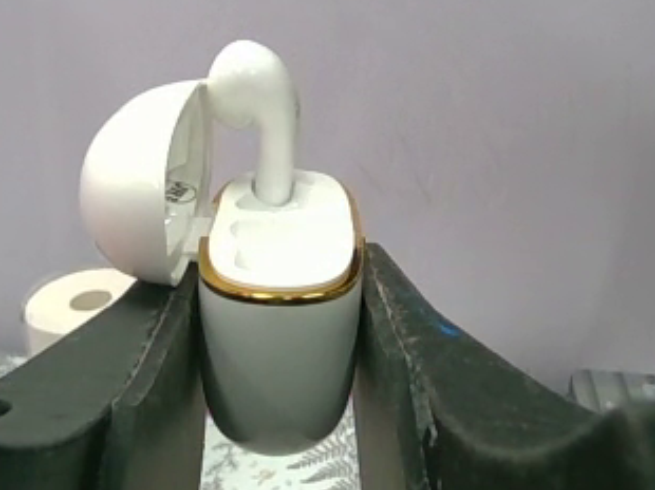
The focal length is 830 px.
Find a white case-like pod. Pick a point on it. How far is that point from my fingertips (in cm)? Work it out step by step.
Where the fingertips would meet: pixel (282, 255), depth ≈ 14.9 cm
White case-like pod: pixel (279, 269), depth ≈ 10.7 cm
Forward = object depth − fingertip depth = 10.7 − 14.9 = -4.2 cm
Right of the fingertips ≈ 0.0 cm
Down from the fingertips ≈ -0.3 cm
Distance = √(forward² + right² + down²) = √((-4.2)² + 0.0² + (-0.3)²) = 4.2 cm
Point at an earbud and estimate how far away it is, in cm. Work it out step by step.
Position in the image: (252, 93)
Opposite edges: (228, 48), (292, 176)
Apparent size = √((292 − 228)² + (176 − 48)²) = 143 px
Actual size ≈ 2.2 cm
Depth = focal length × actual size ÷ apparent size = 830 × 2.2 ÷ 143 = 12.8 cm
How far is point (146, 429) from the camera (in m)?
0.078
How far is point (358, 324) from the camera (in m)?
0.118
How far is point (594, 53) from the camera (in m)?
0.674
